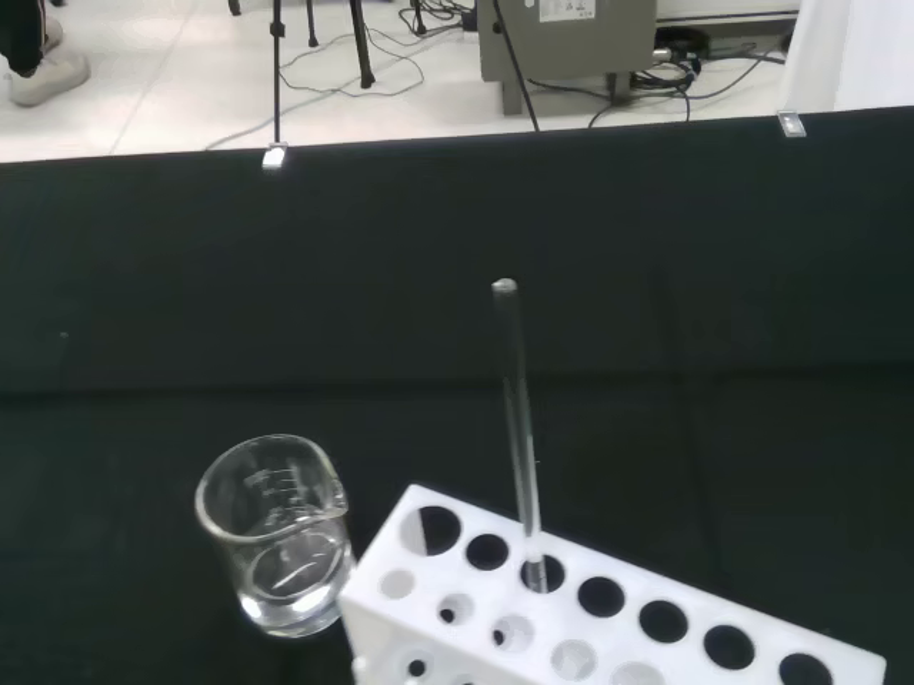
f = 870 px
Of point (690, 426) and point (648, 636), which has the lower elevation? point (690, 426)
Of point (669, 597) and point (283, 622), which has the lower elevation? point (283, 622)
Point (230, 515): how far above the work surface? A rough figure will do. 7 centimeters
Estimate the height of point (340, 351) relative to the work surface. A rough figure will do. 0 centimeters
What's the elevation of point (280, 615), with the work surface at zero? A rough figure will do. 2 centimeters
